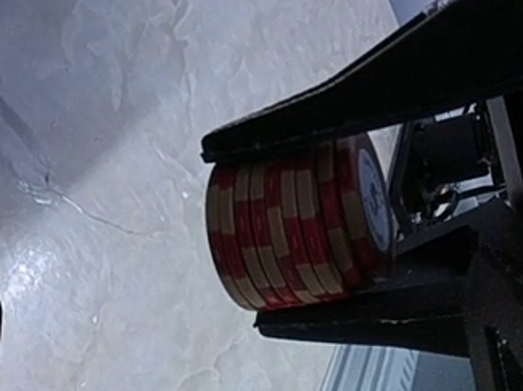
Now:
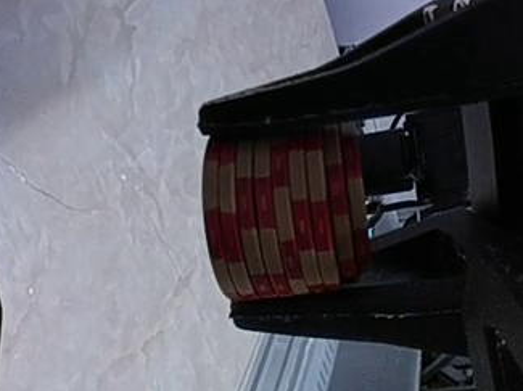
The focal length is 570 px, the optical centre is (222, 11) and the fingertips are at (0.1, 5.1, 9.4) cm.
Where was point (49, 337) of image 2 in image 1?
[116, 362]
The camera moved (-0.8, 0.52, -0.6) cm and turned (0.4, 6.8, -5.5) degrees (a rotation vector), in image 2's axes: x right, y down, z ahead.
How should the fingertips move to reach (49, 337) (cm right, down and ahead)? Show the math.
In image 1: (116, 362)
Lens distortion: too large to triangulate
Estimated depth ≈ 16.4 cm
Right of the camera ≈ -5.8 cm
Down from the camera ≈ 10.9 cm
From the fingertips = (right, down, depth) - fingertips = (-5.8, 10.9, 16.4) - (0.1, 5.1, 9.4) = (-5.9, 5.8, 7.0) cm
Between the fingers? no
